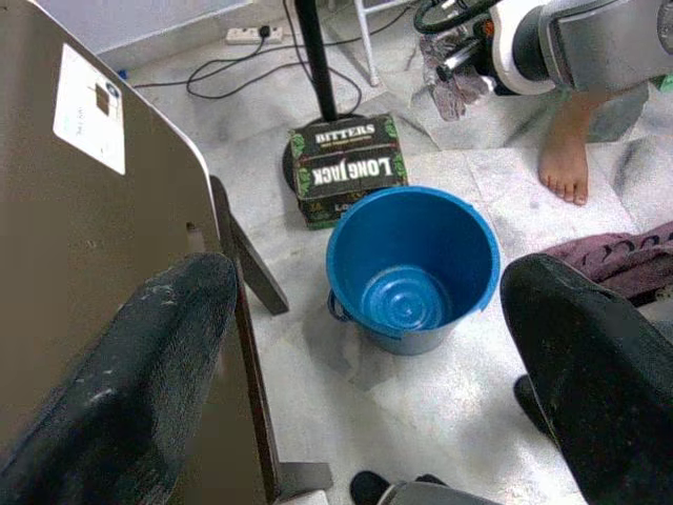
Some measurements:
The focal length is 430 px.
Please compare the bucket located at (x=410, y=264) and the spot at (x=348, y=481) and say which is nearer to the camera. spot at (x=348, y=481)
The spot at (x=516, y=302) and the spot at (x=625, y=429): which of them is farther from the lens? spot at (x=516, y=302)
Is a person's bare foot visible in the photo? Yes, on the right.
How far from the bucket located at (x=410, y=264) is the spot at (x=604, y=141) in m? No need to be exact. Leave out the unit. 0.57
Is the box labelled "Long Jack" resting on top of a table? No, the box is on the floor.
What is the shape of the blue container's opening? Round
